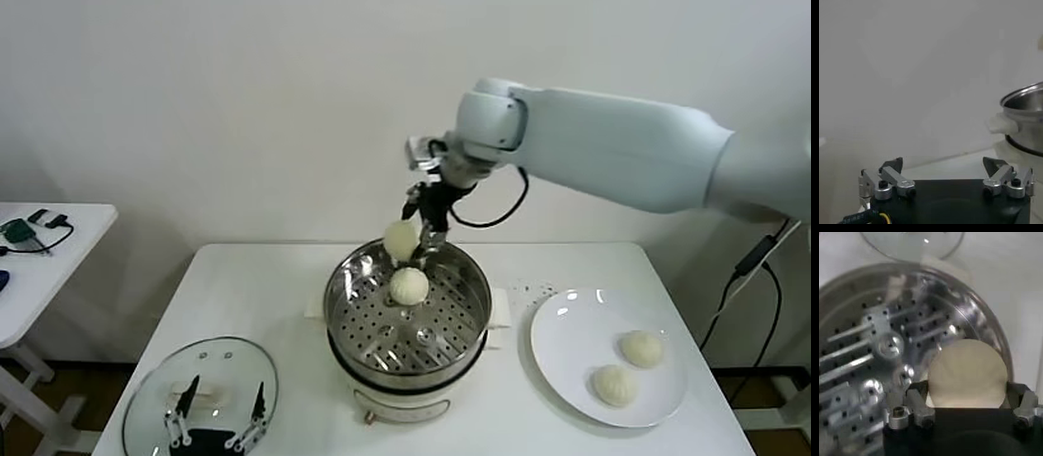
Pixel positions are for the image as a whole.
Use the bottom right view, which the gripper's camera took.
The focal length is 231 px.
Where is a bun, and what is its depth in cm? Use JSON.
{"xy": [967, 373], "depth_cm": 22.6}
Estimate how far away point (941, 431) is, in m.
0.143
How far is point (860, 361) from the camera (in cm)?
34.3
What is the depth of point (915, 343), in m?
0.367
